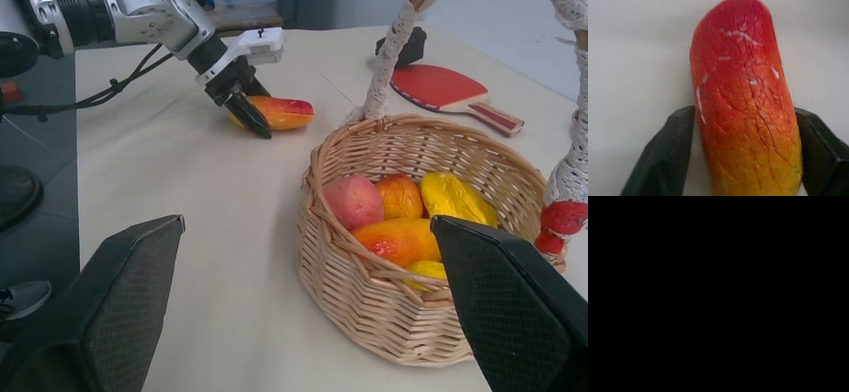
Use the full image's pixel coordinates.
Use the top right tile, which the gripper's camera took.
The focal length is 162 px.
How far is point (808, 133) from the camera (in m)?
0.071
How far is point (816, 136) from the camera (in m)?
0.066
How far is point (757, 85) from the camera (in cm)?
6.6
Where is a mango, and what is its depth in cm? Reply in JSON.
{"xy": [745, 106], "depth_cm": 6.5}
